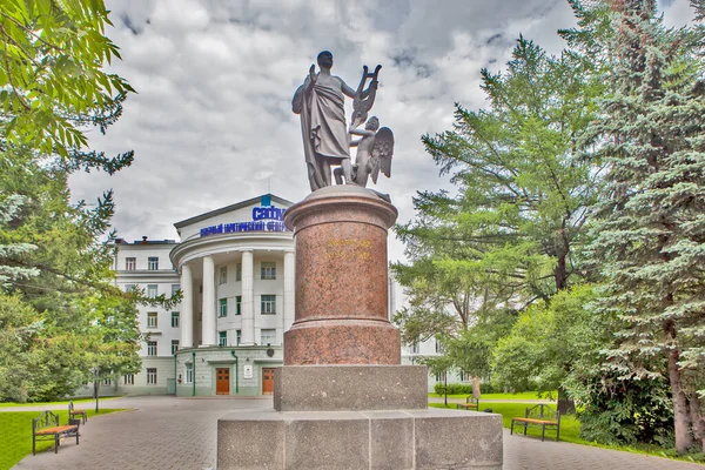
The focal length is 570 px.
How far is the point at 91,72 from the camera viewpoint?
361cm

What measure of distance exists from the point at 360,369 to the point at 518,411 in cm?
1777

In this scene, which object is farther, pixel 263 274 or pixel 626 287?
pixel 263 274

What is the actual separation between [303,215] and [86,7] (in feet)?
15.8

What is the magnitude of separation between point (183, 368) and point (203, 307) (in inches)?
222

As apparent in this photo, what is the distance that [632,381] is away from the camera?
1246cm

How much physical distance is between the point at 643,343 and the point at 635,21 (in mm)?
7487

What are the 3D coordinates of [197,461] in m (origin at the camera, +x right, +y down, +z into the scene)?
(-2.89, 4.24, 10.59)

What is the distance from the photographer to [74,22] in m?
3.59

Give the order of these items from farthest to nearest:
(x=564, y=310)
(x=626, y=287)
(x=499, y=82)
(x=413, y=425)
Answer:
1. (x=499, y=82)
2. (x=564, y=310)
3. (x=626, y=287)
4. (x=413, y=425)

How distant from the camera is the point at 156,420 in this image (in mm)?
21766

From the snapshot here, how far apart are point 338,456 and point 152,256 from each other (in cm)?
6178

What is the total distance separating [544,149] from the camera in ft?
59.7

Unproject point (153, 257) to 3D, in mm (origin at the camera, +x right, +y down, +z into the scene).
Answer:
(-22231, 2558, 63094)

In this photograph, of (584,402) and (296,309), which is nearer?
(296,309)

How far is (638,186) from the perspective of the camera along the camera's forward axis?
12.0 m

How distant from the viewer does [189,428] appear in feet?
58.7

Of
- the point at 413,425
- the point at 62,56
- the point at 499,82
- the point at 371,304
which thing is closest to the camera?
the point at 62,56

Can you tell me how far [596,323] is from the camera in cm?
1303

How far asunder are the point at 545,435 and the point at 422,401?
9.77 meters

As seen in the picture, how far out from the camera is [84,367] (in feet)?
64.7

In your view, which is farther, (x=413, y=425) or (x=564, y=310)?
(x=564, y=310)

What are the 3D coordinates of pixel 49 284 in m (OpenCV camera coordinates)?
(-10.11, 1.67, 18.89)
